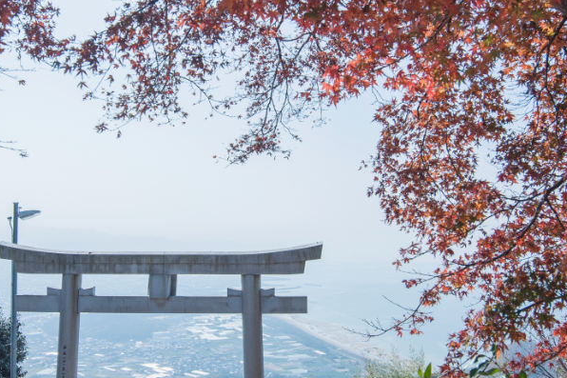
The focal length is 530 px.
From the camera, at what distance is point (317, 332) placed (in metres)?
31.6

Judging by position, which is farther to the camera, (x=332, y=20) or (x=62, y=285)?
(x=62, y=285)

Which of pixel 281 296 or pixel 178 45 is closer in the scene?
pixel 178 45

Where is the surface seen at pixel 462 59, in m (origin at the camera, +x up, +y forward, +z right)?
(0.85, 3.50, 1.16)

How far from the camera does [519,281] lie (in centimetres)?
308

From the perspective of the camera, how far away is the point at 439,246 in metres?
3.72

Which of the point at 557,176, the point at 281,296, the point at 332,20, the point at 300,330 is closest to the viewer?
the point at 332,20

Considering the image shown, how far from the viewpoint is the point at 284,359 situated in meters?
27.9

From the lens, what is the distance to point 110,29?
3.61 m

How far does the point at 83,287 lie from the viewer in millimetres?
5825

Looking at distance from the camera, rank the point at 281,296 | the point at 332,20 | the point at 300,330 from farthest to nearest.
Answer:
the point at 300,330 → the point at 281,296 → the point at 332,20

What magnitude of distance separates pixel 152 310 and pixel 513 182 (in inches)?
151

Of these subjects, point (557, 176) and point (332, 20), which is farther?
point (557, 176)

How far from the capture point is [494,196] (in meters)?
3.62

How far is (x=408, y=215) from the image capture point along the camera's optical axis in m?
4.01

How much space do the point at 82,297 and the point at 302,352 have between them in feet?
77.3

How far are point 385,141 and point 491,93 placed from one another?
819mm

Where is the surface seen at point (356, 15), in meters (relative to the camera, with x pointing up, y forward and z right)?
(0.78, 2.38, 0.32)

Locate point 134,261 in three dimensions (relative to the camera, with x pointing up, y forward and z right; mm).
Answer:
(-757, 5484, -1574)

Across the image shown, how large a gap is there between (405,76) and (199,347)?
3008 centimetres

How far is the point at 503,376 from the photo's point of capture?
9.94ft

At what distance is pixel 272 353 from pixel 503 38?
28.3m

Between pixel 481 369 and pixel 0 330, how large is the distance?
7071 millimetres
